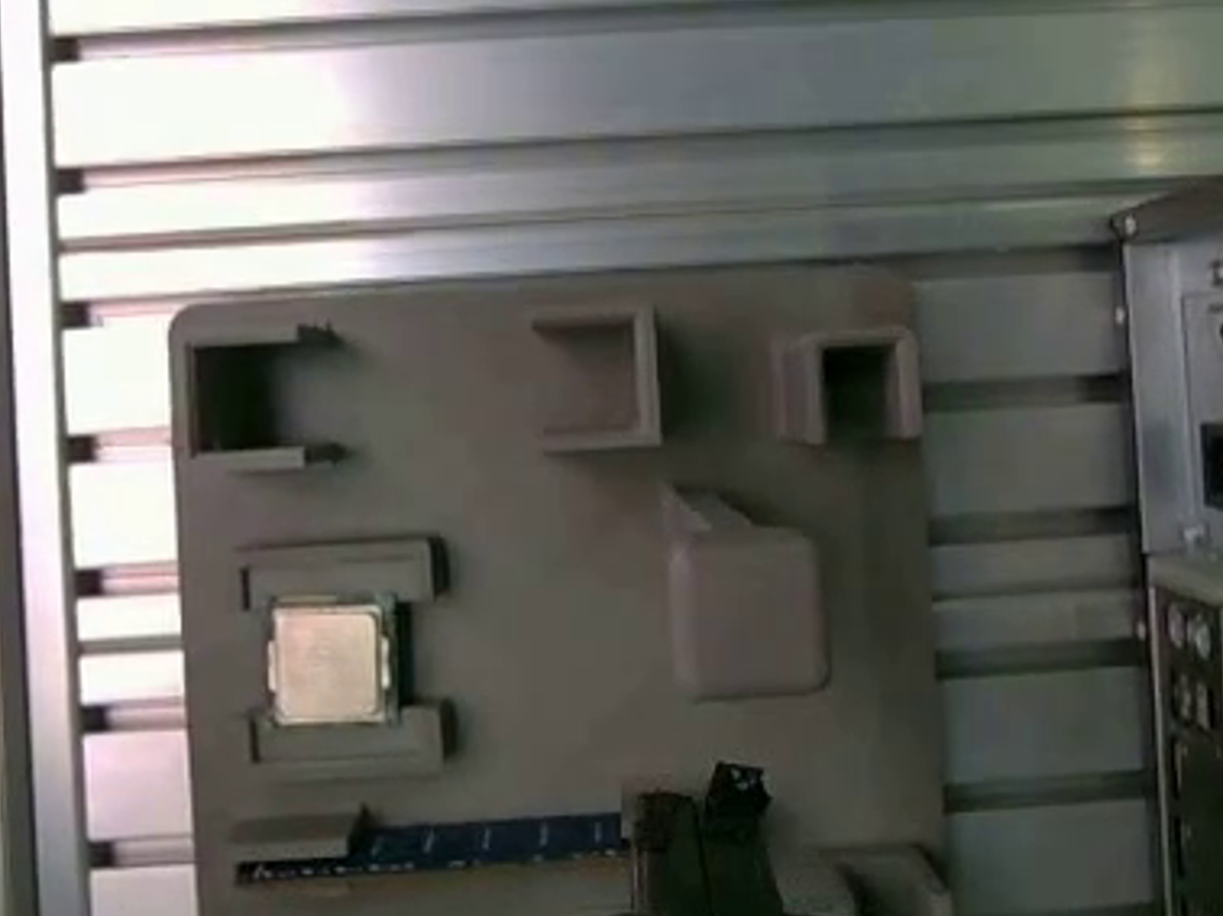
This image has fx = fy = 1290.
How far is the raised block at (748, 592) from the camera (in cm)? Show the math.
Physical size ≈ 2.9 cm
Edges: (667, 596), (822, 590)
Apparent size = √((822 - 667)² + (596 - 590)²) = 155 px
Depth = focal length × physical size / apparent size = 1290 × 2.9 / 155 = 24.1 cm
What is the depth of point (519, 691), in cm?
37.5
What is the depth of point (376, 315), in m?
0.38
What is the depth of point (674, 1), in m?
0.39
